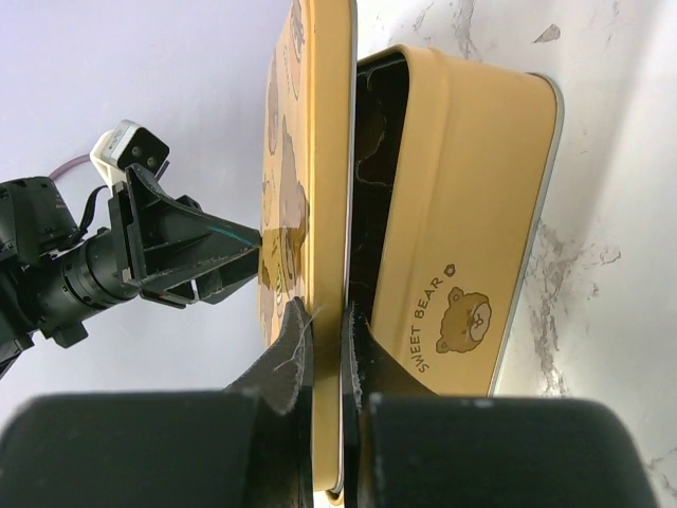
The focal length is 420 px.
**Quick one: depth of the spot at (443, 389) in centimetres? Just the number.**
15.8

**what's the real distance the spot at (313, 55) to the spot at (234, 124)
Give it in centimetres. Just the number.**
37.6

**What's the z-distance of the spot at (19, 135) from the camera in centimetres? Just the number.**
41.1

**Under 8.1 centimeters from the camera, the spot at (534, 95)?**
No

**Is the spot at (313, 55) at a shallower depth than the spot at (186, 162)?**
Yes

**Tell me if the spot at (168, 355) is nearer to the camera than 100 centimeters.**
Yes

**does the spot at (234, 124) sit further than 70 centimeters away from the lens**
No

